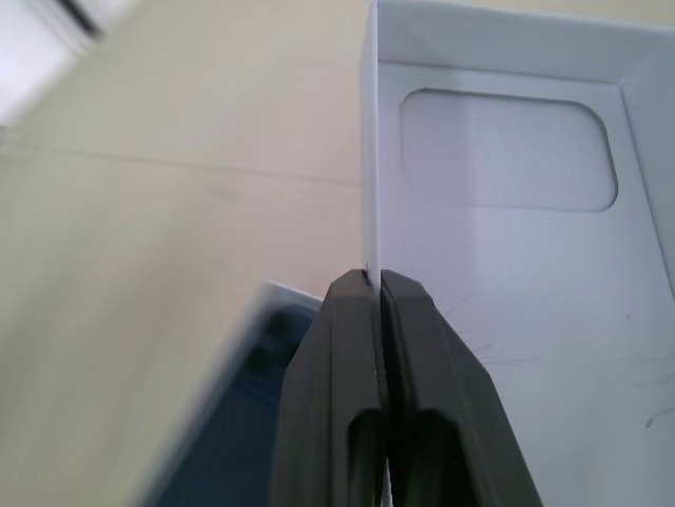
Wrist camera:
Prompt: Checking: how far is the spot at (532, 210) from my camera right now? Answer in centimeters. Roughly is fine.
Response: 13 centimeters

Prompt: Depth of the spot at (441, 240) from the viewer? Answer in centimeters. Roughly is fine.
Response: 13 centimeters

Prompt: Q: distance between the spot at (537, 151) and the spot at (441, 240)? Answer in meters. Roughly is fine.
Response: 0.05 meters

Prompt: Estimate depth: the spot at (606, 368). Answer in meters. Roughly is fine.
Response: 0.12 meters

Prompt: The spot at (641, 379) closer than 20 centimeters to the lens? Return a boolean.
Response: true

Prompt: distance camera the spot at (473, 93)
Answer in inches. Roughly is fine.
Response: 6 inches

